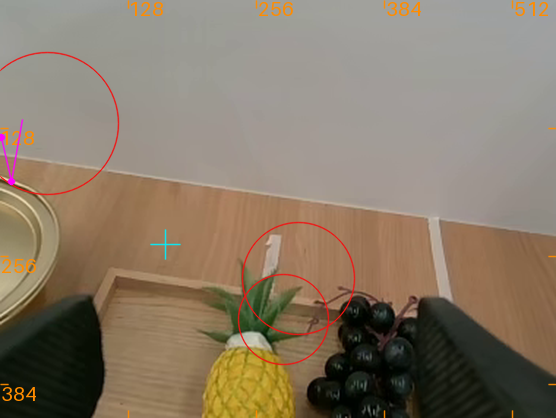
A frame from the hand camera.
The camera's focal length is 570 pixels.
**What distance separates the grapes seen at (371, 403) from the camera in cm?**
36.2 cm

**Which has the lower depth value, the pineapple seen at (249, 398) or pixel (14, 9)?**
The pineapple seen at (249, 398)

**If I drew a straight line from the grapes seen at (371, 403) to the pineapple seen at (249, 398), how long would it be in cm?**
7.6 cm

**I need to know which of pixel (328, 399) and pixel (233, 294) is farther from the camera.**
Pixel (233, 294)

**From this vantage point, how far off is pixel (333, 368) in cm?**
41.3 cm

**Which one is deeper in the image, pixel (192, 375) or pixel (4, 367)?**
Pixel (192, 375)

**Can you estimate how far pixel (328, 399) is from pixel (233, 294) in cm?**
12.5 cm

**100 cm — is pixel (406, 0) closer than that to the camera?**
Yes

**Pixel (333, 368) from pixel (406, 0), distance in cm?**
29.6 cm

